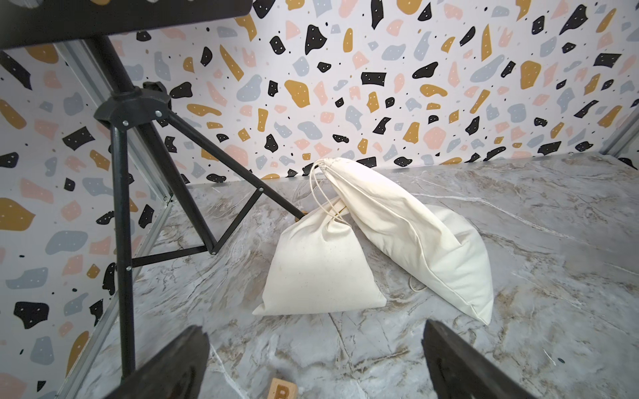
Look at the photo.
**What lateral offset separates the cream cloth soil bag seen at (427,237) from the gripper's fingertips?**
Measured sideways from the fingers, the position of the cream cloth soil bag seen at (427,237) is 5.3 in right.

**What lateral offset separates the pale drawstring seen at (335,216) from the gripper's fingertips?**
Measured sideways from the fingers, the position of the pale drawstring seen at (335,216) is 1.1 in right.

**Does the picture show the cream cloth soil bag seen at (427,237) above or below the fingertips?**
In the picture, the cream cloth soil bag seen at (427,237) is above the fingertips.

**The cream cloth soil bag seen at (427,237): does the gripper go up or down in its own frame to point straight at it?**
In the end effector's frame, the vertical direction toward the cream cloth soil bag seen at (427,237) is down.

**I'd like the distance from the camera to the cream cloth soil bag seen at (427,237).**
From the viewpoint of this photo, the cream cloth soil bag seen at (427,237) is 10.7 in away.

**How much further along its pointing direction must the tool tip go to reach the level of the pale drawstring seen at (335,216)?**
The forward distance from the fingertips along the gripper's axis to the pale drawstring seen at (335,216) is 8.1 in.

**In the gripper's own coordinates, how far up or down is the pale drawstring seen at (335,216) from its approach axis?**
In the gripper frame, the vertical correction needed to align with the pale drawstring seen at (335,216) is 2.4 in down.

